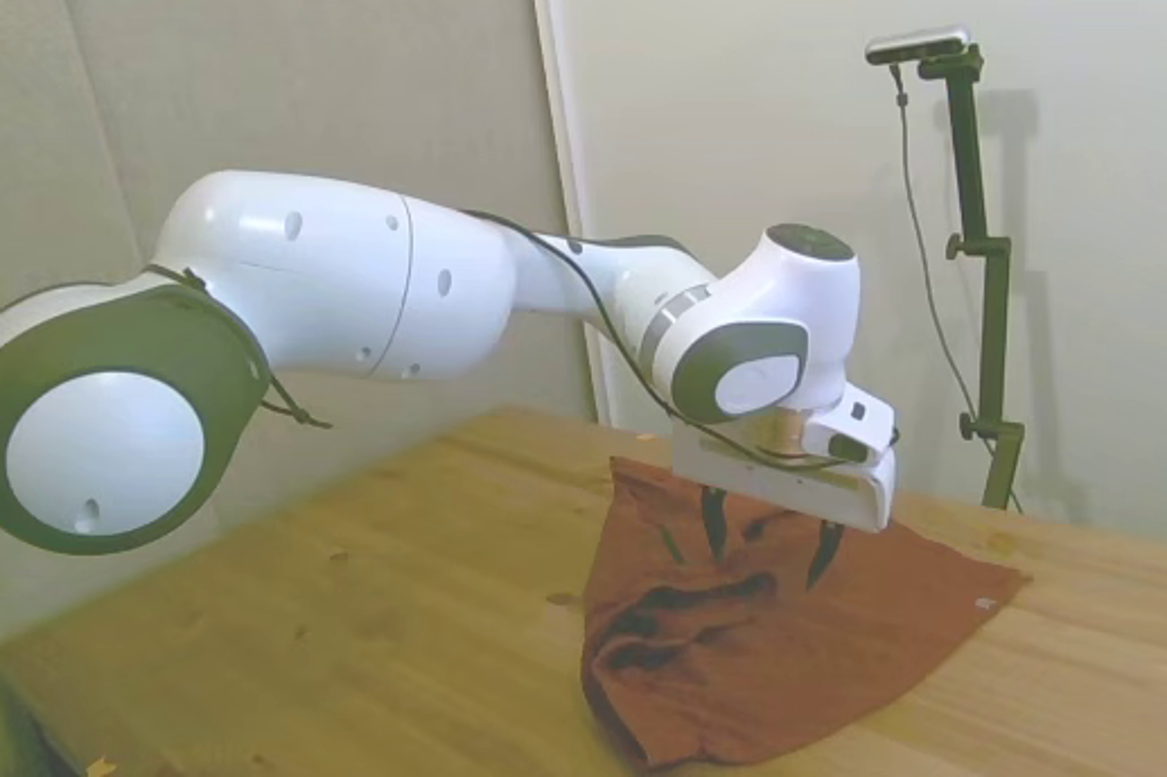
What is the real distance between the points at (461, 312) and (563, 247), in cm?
17.7
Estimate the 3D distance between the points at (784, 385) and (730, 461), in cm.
15.4
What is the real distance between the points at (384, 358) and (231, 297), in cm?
8.6
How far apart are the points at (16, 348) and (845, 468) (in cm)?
56.1
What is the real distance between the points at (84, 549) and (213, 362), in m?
0.09
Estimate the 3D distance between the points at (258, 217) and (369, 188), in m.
0.07
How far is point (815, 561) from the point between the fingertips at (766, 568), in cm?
6.0
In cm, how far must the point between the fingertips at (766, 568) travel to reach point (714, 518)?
7.3
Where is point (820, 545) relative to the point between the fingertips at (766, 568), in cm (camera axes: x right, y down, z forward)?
4.0, -3.5, -5.3
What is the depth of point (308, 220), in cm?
45.4
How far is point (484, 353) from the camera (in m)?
0.53
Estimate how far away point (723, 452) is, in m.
0.78
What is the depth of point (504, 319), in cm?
52.9
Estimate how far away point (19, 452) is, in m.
0.35
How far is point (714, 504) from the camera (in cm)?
81.5
